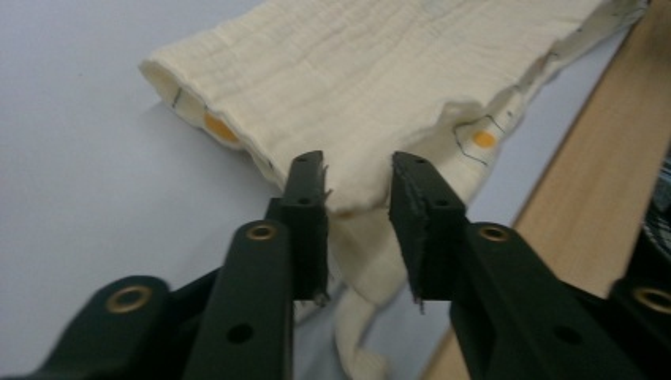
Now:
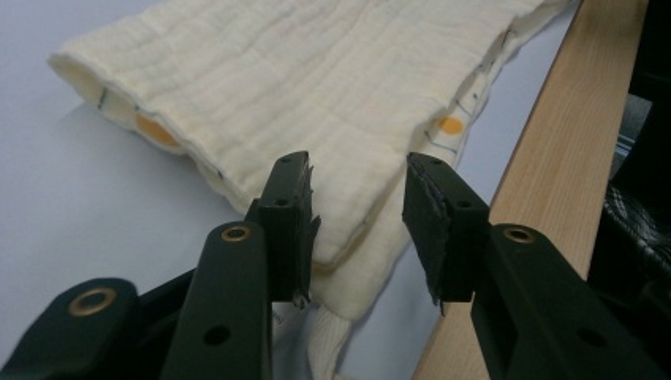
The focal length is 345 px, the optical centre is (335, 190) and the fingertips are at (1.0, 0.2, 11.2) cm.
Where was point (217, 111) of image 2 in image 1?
[271, 111]
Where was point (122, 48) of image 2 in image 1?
[198, 56]
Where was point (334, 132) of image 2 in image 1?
[372, 134]
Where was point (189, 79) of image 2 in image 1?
[249, 84]
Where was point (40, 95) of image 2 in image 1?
[128, 94]
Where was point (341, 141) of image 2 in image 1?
[376, 142]
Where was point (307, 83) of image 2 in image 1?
[352, 93]
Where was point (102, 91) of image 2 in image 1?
[177, 92]
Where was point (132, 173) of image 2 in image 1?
[196, 164]
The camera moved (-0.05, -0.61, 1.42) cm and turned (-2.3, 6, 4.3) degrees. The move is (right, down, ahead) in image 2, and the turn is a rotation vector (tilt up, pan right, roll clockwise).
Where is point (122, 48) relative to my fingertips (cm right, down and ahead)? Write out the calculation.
In image 1: (198, 56)
Lens distortion: small
With the camera's turn undone = (198, 56) rotated by (2.3, -6, -4.3) degrees = (140, 45)
Shift in x = 140 - 122 = 18 px
Pixels from centre = 140 - 335 = -195 px
Depth = (focal length × move right - pixels from centre × move ahead) / shift = (345 × (-0.05) - (-195) × 1.42) / 18 = (-17.25 - (-276.9)) / 18 = 259.65 / 18 = 14.4 cm
Right of the camera = (x - centre x) × depth / focal length = (122 - 335) × 14.4 / 345 = -8.9 cm
Down from the camera = (y - centre y) × depth / focal length = (48 - 190) × 14.4 / 345 = -5.9 cm
From the fingertips = (right, down, depth) - fingertips = (-8.9, -5.9, 14.4) - (1.0, 0.2, 11.2) = (-9.9, -6.1, 3.2) cm
Would the fingertips close on that exact spot? no
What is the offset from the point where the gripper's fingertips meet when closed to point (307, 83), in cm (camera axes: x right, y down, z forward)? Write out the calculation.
In image 1: (352, 93)
Lens distortion: small
With the camera's turn undone = (352, 93) rotated by (2.3, -6, -4.3) degrees = (308, 78)
Shift in y = 78 - 83 = -5 px, too small to triangulate
Estimated depth ≈ 15.6 cm
Right of the camera = (x - centre x) × depth / focal length = (307 - 335) × 15.6 / 345 = -1.3 cm
Down from the camera = (y - centre y) × depth / focal length = (83 - 190) × 15.6 / 345 = -4.8 cm
From the fingertips = (right, down, depth) - fingertips = (-1.3, -4.8, 15.6) - (1.0, 0.2, 11.2) = (-2.3, -5.0, 4.4) cm
Would the fingertips close on that exact spot? no
